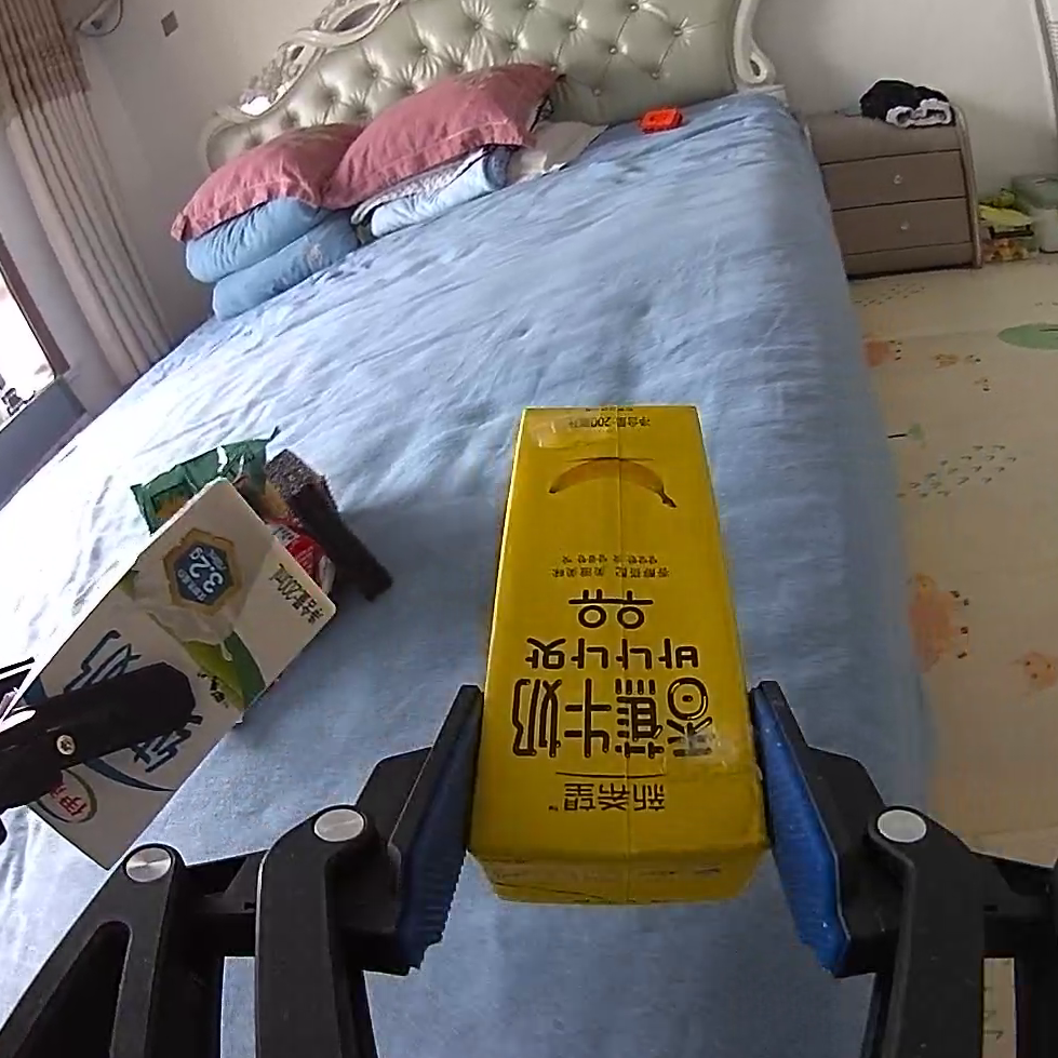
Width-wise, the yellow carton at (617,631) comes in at 0.046 meters.
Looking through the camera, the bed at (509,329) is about 0.548 meters away.
